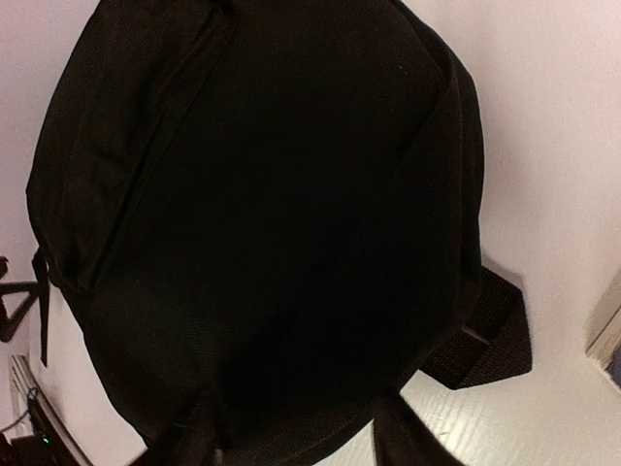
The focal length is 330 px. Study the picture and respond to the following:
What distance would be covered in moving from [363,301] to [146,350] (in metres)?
0.139

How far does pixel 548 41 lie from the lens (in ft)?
0.399

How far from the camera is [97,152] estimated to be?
0.727 ft

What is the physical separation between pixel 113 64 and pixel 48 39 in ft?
1.084

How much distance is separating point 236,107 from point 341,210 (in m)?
0.090

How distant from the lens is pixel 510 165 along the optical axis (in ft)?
0.430

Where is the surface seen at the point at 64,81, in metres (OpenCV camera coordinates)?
(-0.238, -0.152, 0.251)

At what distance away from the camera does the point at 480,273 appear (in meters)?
0.130

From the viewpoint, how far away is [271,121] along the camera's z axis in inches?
6.76

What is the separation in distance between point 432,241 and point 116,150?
0.219 meters

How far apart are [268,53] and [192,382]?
19.1cm

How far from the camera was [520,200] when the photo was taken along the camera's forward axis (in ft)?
0.419

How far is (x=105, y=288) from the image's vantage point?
211 mm

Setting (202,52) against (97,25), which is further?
(97,25)

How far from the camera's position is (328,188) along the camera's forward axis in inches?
6.08

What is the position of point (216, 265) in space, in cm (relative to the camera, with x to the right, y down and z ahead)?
(-4.6, 1.7, 17.4)

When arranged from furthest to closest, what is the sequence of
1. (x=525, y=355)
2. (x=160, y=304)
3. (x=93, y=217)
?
1. (x=93, y=217)
2. (x=160, y=304)
3. (x=525, y=355)

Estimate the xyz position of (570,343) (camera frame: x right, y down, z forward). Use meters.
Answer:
(0.116, 0.048, 0.108)

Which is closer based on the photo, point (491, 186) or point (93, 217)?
point (491, 186)

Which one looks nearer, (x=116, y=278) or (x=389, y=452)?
(x=389, y=452)

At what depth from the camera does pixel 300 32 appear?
168 mm

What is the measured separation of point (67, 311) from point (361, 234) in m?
0.369

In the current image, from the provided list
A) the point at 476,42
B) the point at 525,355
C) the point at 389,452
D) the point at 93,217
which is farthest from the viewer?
the point at 93,217
